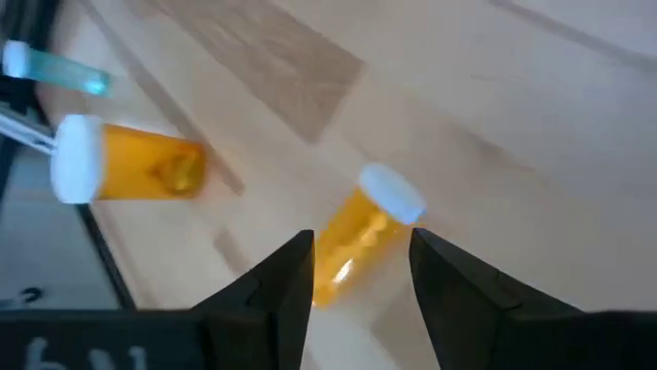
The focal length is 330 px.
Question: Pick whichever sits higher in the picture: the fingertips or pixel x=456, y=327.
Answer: In the picture, the fingertips appear higher than pixel x=456, y=327.

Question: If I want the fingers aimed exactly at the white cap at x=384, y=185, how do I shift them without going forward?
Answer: Move 0.011 metres to the right and 0.007 metres up to align with the white cap at x=384, y=185.

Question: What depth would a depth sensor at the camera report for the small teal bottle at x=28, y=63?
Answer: I'd say 0.247 metres.

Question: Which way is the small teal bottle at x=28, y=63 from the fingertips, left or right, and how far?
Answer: Looks like 0.239 metres to the left.

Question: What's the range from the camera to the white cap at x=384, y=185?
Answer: The white cap at x=384, y=185 sits about 0.138 metres away.

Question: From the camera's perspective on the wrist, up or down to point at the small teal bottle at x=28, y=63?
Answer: That's a move up.

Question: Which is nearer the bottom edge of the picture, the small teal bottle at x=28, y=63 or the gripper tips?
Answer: The gripper tips are closer to the bottom edge than the small teal bottle at x=28, y=63.

